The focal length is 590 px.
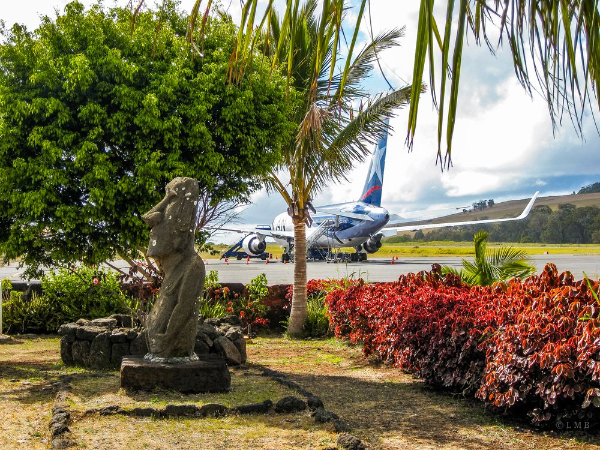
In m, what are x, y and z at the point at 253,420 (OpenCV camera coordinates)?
(-0.45, 1.88, 5.66)

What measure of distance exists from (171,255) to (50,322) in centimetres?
659

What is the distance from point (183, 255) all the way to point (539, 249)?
64.6 meters

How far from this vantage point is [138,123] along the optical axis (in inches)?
306

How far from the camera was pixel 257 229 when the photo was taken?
4456cm

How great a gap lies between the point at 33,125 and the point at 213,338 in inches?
153

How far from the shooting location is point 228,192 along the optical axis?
8.75 m

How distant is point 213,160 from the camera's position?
8086 millimetres

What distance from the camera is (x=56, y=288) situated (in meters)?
12.6

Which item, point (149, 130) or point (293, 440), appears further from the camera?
point (149, 130)

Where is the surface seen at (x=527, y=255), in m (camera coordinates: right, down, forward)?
(3.55, 0.47, 9.17)

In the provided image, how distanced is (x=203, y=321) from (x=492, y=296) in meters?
5.02

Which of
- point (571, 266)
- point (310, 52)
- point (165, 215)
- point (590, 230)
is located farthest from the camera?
point (590, 230)

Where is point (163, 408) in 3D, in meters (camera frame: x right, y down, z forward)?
(-1.32, 1.77, 5.68)

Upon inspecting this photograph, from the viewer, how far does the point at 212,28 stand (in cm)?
873

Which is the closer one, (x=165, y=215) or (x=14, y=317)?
(x=165, y=215)

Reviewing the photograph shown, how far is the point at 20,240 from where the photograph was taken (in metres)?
7.84

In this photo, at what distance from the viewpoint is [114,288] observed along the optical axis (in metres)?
12.8

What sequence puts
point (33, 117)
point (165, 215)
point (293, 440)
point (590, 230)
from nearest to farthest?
1. point (293, 440)
2. point (165, 215)
3. point (33, 117)
4. point (590, 230)

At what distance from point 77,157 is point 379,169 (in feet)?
88.6

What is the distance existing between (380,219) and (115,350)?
2964cm

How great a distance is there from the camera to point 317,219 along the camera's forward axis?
4222 cm

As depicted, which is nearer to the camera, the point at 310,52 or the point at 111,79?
the point at 111,79
